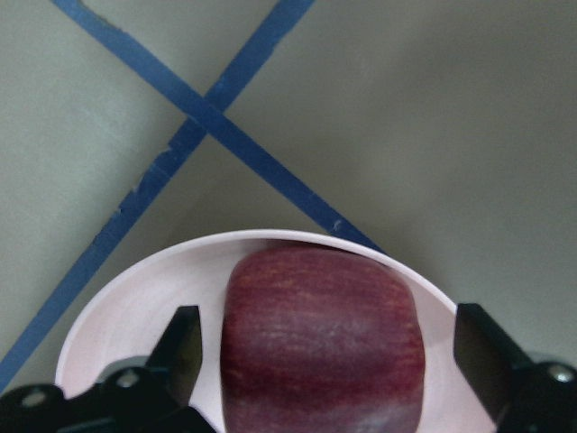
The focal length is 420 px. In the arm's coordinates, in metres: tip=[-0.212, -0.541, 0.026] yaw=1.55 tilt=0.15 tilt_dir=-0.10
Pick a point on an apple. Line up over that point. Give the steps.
Apple: pixel (325, 342)
Spot straight below the gripper: (326, 317)
Error right in the picture: about -0.002 m
Error up in the picture: about 0.016 m, after correcting for the viewing angle (in raw pixels, the point is below the landing spot)
Picture right, in the arm's axes = (cos(yaw), sin(yaw)) = (cos(1.55), sin(1.55)) = (0.021, 1.000)
Picture up, in the arm's axes = (-sin(yaw), cos(yaw)) = (-1.000, 0.021)
Move = error right * picture right + error up * picture up = -0.002 * (0.021, 1.000) + 0.016 * (-1.000, 0.021) = (-0.016, -0.002) m
New position = tip + move = (-0.212, -0.541) + (-0.016, -0.002) = (-0.228, -0.543) m
Length of the move = sqrt((-0.016)^2 + (-0.002)^2) = 0.016 m
Already lined up (within 0.02 m)? 0.016 < 0.02, so yes
